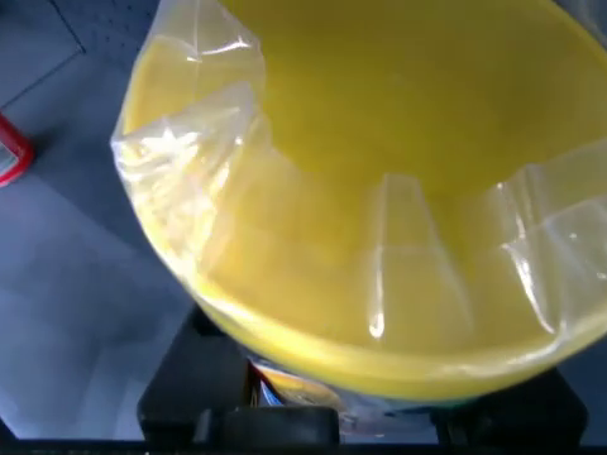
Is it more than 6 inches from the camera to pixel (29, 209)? Yes.
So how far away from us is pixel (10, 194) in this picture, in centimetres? 36
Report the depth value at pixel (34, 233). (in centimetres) 33
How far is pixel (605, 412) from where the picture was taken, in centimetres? 21
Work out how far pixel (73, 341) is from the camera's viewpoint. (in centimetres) 27
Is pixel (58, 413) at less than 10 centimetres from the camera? No.
